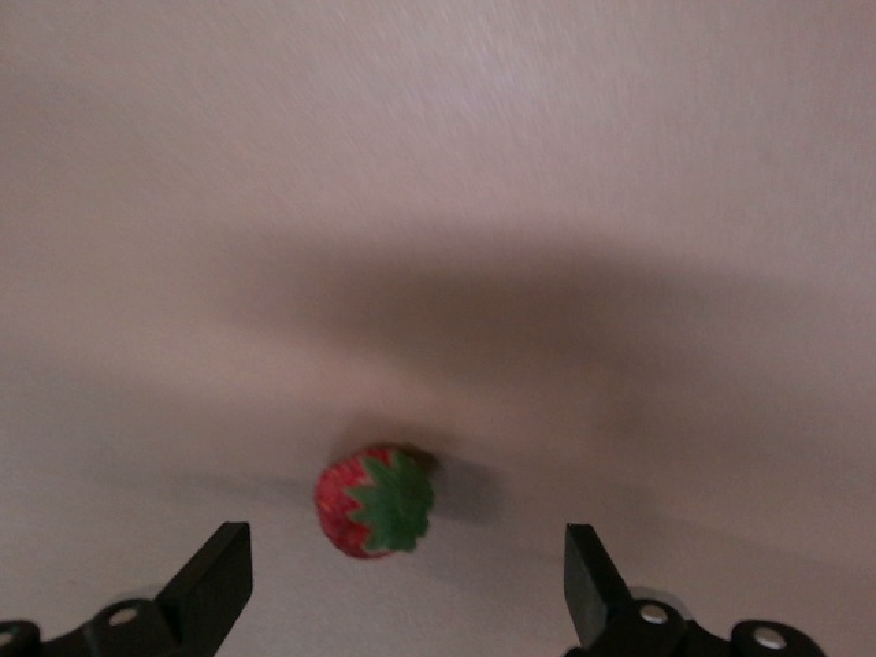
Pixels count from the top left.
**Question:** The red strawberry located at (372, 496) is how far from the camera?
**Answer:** 158 millimetres

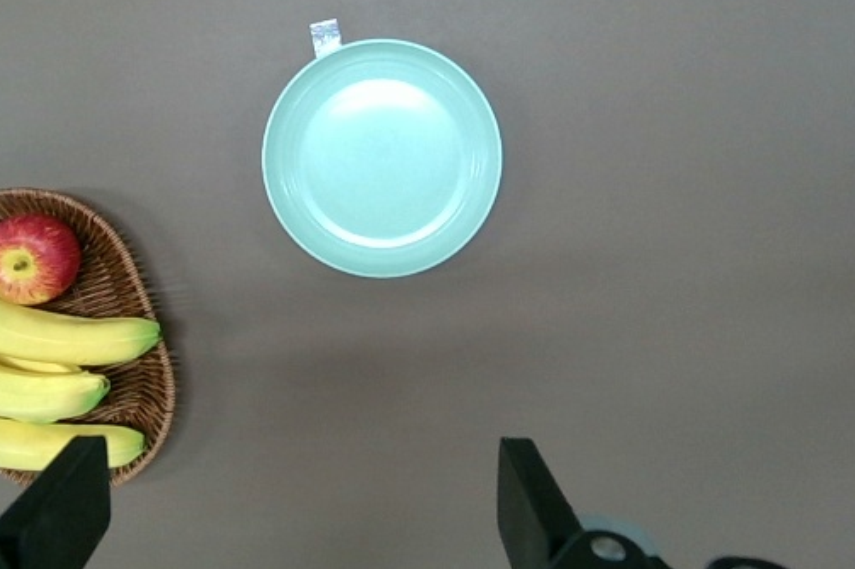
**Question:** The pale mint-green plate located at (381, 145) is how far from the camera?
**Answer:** 561 millimetres

